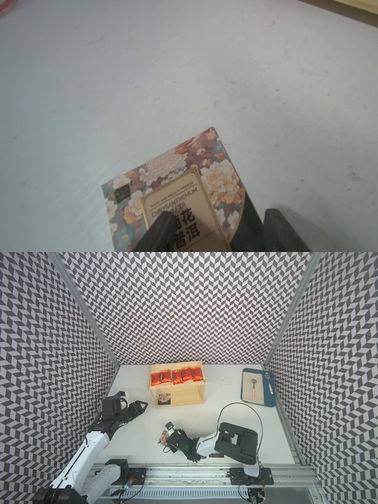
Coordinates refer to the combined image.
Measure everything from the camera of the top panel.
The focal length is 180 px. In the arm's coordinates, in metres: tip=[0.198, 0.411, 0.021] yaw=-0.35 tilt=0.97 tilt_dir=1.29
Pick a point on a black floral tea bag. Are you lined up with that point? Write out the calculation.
Black floral tea bag: at (179, 182)
Where the gripper would land if it went straight down: (207, 215)
Offset right in the image ≈ -0.018 m
Offset up in the image ≈ 0.016 m
Image right, in the arm's axes = (cos(yaw), sin(yaw)) = (cos(-0.35), sin(-0.35)) = (0.939, -0.343)
Image up, in the arm's axes = (-sin(yaw), cos(yaw)) = (0.343, 0.939)
Move = offset right · image right + offset up · image up = -0.018 · (0.939, -0.343) + 0.016 · (0.343, 0.939) = (-0.011, 0.021) m
New position = tip + move = (0.198, 0.411) + (-0.011, 0.021) = (0.187, 0.432) m
Length of the move = √((-0.011)² + 0.021²) = 0.024 m
Lined up (within 0.02 m)? 0.024 ≥ 0.02, so no
